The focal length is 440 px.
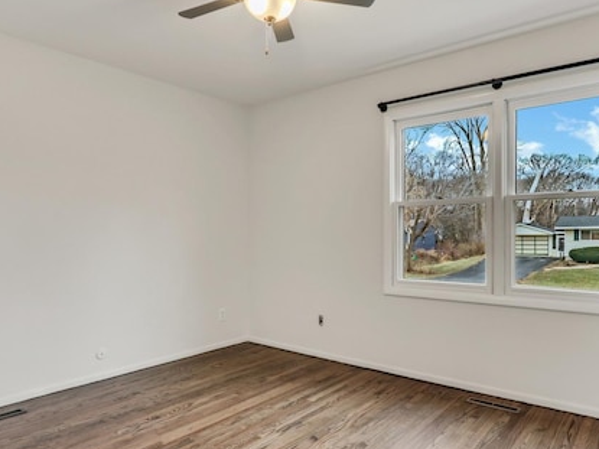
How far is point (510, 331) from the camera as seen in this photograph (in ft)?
10.3

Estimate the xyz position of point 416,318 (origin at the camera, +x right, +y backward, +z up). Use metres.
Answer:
(0.99, -3.65, -0.79)

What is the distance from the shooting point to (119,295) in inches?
154

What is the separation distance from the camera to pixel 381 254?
12.8ft

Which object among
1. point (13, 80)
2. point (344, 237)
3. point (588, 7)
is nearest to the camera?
point (588, 7)

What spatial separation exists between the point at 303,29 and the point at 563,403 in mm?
3123

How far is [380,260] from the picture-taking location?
3910 millimetres

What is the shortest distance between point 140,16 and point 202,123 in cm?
167

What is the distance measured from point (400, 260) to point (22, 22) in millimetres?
3342

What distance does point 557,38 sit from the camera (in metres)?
2.94

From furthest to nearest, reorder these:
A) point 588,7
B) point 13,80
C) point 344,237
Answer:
point 344,237
point 13,80
point 588,7

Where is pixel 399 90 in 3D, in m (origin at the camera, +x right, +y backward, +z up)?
(0.87, -3.78, 1.17)

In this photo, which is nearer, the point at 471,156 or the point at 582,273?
the point at 582,273

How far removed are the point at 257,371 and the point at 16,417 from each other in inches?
69.2

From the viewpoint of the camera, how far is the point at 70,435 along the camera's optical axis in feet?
9.07

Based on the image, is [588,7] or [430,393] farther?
[430,393]

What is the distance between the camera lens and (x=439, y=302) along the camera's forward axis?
11.6 feet

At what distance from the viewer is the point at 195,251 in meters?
4.50

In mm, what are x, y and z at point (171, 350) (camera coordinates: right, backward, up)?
(-1216, -4264, -1198)

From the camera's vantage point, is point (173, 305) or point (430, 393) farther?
point (173, 305)

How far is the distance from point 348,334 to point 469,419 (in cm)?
146

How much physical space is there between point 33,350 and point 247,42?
2.80 metres

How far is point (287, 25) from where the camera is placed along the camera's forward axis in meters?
2.52
